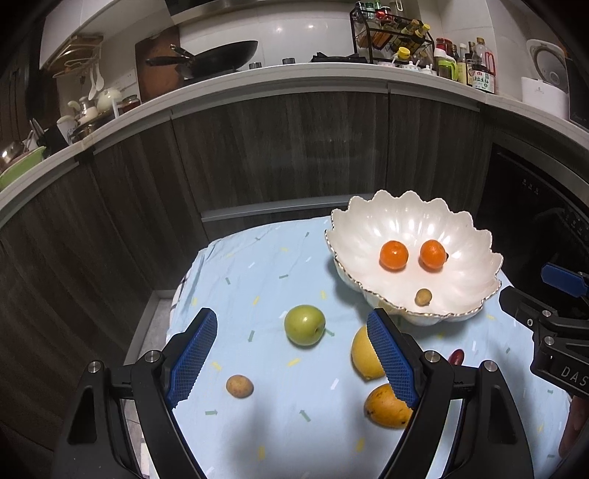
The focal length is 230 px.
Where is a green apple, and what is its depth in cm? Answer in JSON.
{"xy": [304, 325], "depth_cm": 23.9}
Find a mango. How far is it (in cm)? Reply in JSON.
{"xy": [387, 405], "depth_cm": 16.2}
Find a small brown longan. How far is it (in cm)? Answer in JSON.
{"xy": [422, 297], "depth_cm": 26.3}
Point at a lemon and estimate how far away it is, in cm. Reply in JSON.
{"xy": [364, 356], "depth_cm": 20.2}
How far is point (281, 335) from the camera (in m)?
0.271
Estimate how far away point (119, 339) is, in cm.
62.3
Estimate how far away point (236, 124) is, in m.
0.512
